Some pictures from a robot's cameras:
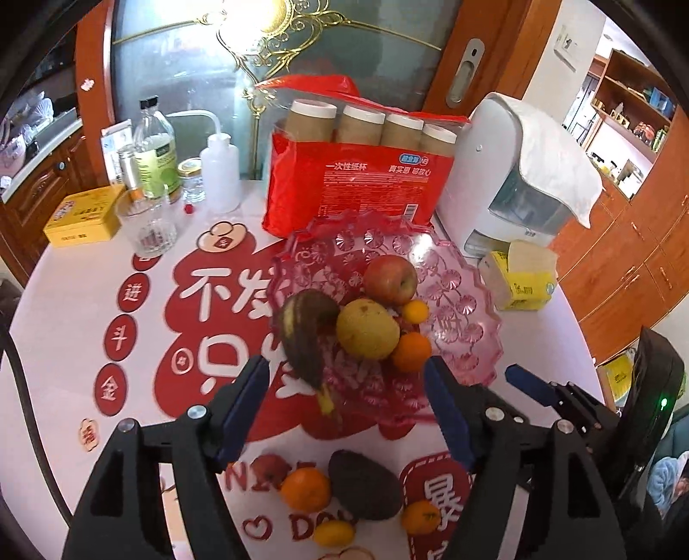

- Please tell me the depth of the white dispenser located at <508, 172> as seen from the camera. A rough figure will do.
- 29 centimeters
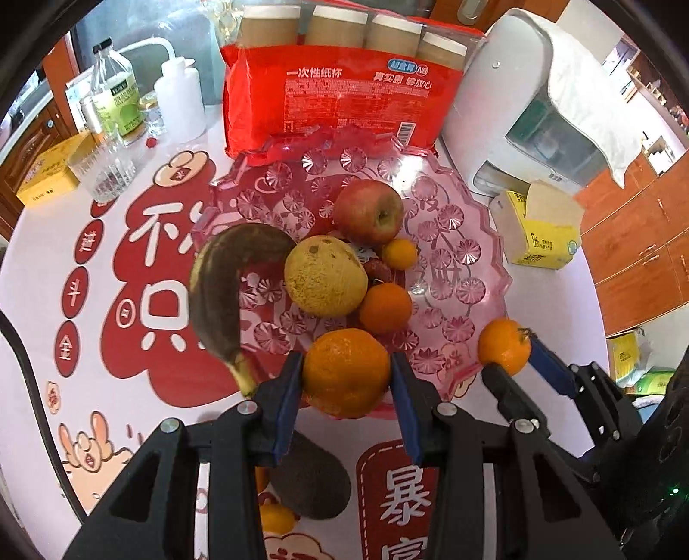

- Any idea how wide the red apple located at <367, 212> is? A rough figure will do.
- 7 centimeters
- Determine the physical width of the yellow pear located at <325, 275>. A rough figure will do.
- 6 centimeters
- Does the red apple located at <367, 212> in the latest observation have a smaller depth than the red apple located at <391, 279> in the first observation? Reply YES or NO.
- YES
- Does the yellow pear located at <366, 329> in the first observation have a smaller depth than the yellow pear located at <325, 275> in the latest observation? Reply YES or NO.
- NO
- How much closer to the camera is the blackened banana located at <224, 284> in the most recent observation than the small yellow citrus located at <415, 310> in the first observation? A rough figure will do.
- 18 centimeters
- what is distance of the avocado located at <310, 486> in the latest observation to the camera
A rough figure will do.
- 15 centimeters
